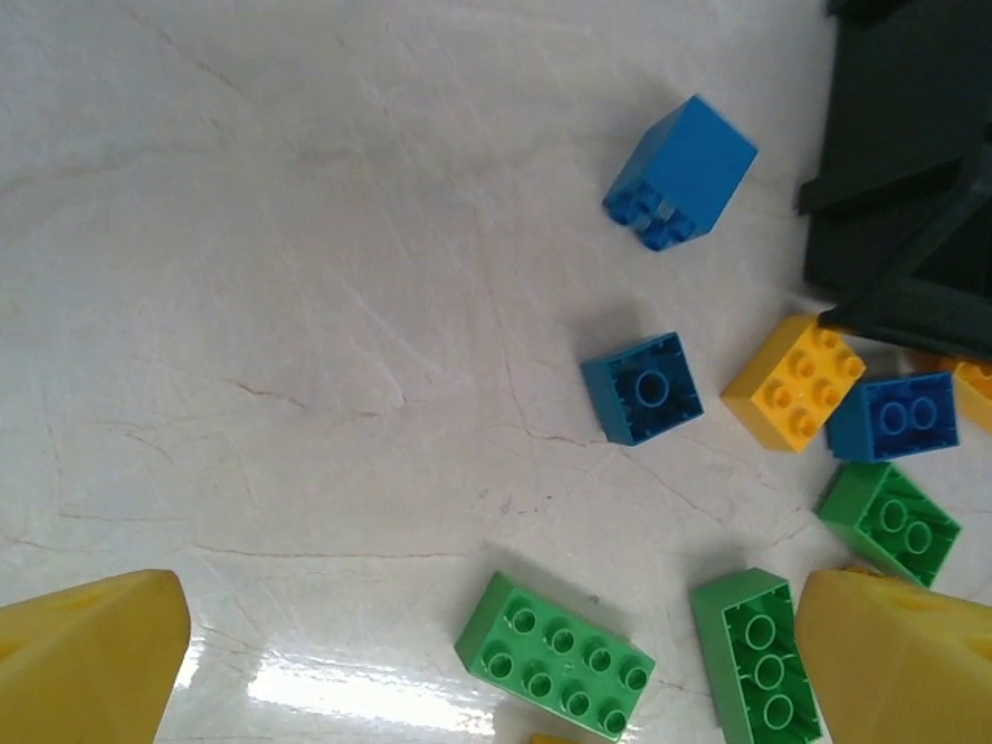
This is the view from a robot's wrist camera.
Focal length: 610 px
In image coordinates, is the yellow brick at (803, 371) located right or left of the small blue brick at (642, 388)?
right
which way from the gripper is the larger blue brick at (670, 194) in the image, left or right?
right
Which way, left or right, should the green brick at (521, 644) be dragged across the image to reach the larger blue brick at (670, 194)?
right
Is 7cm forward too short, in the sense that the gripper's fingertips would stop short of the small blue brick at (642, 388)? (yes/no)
yes
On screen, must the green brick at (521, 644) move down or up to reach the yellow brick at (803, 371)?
up
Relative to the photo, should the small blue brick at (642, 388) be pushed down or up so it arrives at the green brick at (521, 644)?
down
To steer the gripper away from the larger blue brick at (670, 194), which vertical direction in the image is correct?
down
